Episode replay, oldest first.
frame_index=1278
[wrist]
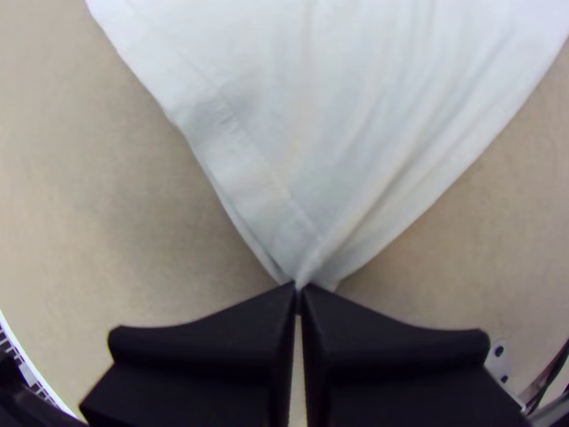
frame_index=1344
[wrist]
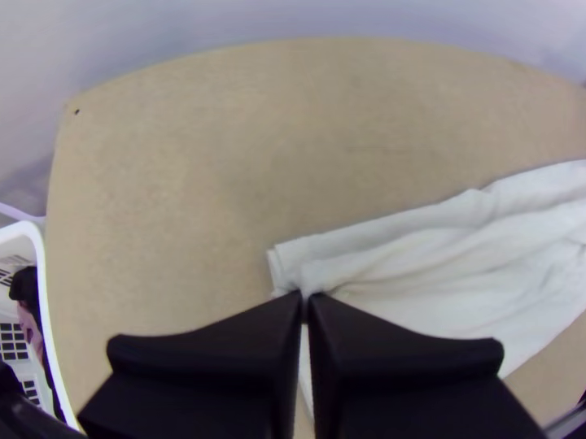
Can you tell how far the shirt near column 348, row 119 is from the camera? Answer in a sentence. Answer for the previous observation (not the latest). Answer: The estimated depth of the shirt near column 348, row 119 from the camera is 11.0 cm.
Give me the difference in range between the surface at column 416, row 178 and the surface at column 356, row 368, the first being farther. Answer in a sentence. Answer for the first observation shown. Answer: The surface at column 416, row 178 is more remote from the camera than the surface at column 356, row 368 by 7.6 cm.
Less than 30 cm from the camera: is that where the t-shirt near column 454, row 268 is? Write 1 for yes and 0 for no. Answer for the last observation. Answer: 1
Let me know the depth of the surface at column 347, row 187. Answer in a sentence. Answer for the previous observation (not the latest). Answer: The camera's distance to the surface at column 347, row 187 comes out to 11.2 cm.
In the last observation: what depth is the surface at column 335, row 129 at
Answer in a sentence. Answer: Along the camera's viewing axis, the surface at column 335, row 129 is 21.7 cm out.
